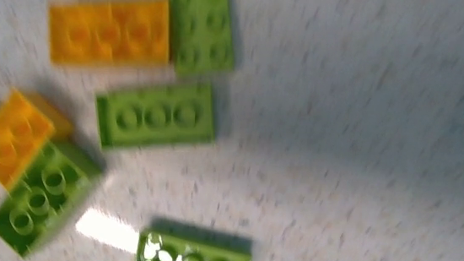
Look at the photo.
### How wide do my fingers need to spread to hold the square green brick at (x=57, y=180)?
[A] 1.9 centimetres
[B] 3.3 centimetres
[B]

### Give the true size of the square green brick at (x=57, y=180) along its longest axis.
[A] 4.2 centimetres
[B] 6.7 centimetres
[B]

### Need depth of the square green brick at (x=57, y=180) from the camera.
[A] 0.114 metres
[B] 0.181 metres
[B]

